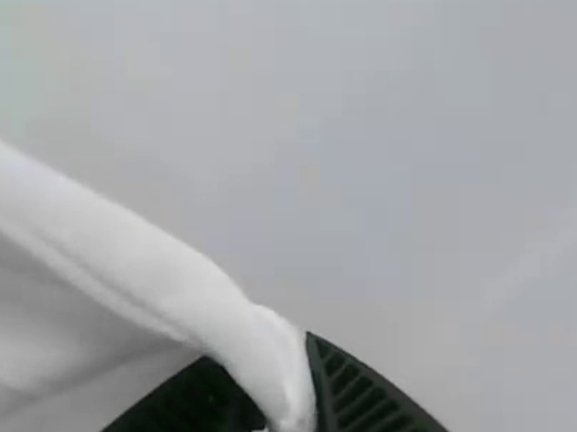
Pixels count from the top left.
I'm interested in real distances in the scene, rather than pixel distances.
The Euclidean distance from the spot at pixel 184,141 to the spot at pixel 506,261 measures 338 mm.
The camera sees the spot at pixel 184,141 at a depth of 595 mm.
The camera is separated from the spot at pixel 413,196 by 624 mm.
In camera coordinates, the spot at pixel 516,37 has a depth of 551 mm.
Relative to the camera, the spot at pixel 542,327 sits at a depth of 592 mm.
